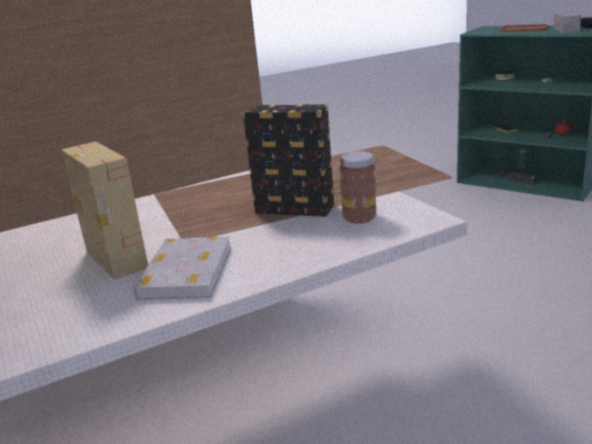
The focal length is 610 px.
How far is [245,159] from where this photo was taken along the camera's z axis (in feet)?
6.172

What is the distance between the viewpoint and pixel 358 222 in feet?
3.846

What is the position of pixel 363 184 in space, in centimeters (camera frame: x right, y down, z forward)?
(12.6, -7.0, 113.9)

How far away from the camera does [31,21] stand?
1.486m

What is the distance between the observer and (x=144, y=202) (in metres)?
1.385

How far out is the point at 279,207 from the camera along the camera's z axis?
1.242 metres

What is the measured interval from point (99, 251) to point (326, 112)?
49.5 cm

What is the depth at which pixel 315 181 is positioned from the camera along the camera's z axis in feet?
3.914

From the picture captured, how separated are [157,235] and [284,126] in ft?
1.083

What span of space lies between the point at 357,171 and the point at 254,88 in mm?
793

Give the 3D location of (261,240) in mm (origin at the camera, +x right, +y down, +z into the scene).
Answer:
(-65, 34, 1146)

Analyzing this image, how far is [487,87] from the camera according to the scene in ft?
8.952

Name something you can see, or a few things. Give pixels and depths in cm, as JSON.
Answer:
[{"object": "jar", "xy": [358, 187], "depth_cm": 114.1}, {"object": "box", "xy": [290, 159], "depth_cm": 119.0}, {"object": "book", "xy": [184, 269], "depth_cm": 101.5}]

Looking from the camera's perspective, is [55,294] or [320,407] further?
[320,407]

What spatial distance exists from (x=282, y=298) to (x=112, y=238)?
304 mm

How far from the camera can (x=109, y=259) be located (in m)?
1.032

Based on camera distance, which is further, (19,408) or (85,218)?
(19,408)
